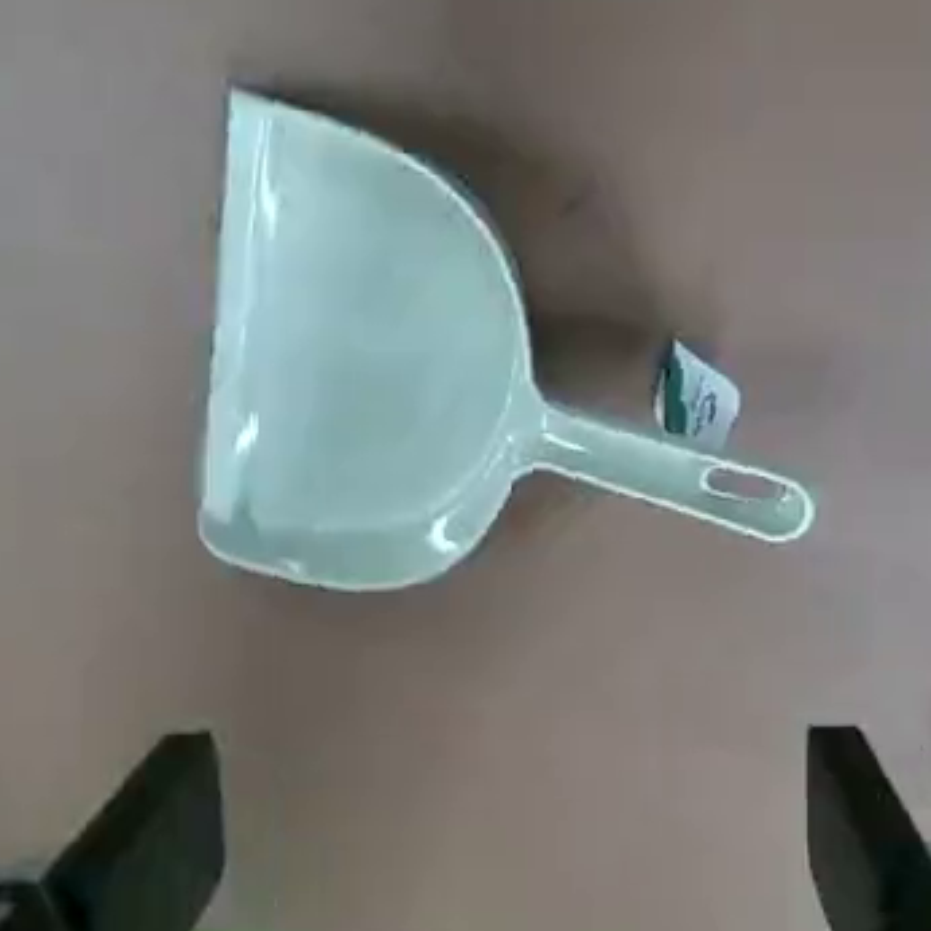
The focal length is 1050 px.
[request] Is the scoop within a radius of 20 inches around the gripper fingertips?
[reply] Yes.
